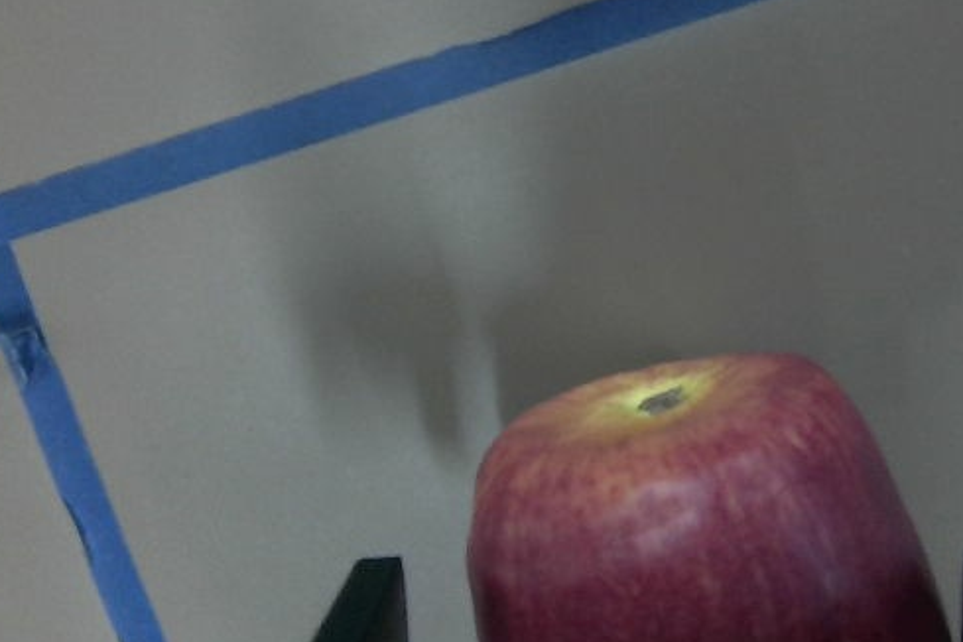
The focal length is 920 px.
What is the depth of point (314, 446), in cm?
19.0
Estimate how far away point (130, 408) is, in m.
0.190
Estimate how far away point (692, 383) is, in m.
0.152
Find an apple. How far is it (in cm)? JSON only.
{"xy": [692, 546], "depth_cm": 12.4}
